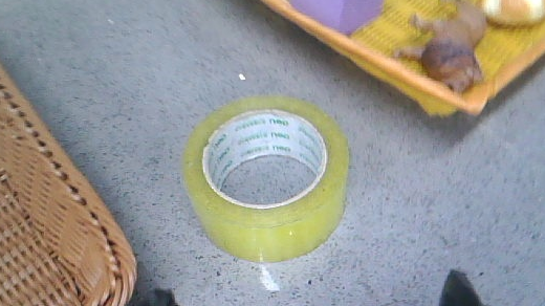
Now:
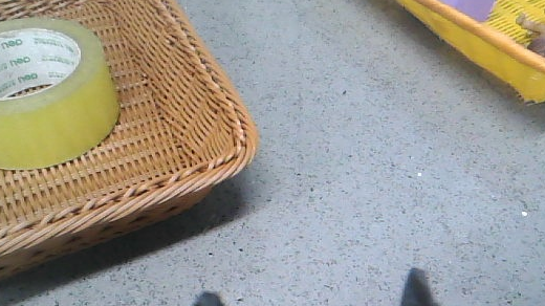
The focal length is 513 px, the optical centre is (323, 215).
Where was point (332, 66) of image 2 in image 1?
[219, 106]
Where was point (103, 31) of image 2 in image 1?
out of view
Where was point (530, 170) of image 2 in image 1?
[446, 196]
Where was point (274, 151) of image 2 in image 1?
[168, 233]
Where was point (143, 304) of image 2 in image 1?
out of view
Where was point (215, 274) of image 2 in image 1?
out of view
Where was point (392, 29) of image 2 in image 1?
[278, 44]
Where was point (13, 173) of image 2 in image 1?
out of view
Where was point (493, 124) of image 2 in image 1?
[401, 146]
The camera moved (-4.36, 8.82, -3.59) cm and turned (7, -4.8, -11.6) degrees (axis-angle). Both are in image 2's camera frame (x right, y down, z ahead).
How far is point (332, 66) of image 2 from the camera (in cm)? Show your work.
Match in image 1: (219, 106)
Lens distortion: small
Corrected for the turn = (219, 106) rotated by (-7, 4.8, 11.6) degrees = (281, 157)
Parallax in y = 157 − 66 = 91 px
Pixels from centre = 157 − 215 = -58 px
Depth = (focal length × move down − pixels from centre × move ahead) ÷ parallax = (513 × 8.82 − (-58) × (-3.59)) ÷ 91 = (4524.66 − 208.22) ÷ 91 = 4316.44 ÷ 91 = 47.4 cm
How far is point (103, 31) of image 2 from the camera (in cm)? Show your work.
Match in image 1: out of view, so can't triangulate
Depth ≈ 46.3 cm
